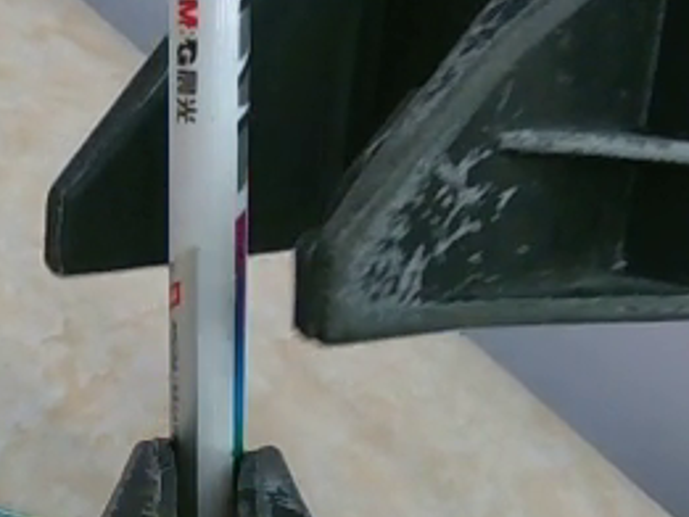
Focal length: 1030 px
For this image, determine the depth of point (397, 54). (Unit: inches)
about 7.6 inches
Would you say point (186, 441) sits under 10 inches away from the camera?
yes
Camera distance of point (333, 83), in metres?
about 0.181 metres
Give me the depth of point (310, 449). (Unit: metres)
about 0.485 metres
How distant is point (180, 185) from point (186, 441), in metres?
about 0.034 metres
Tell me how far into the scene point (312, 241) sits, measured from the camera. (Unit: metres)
about 0.116 metres
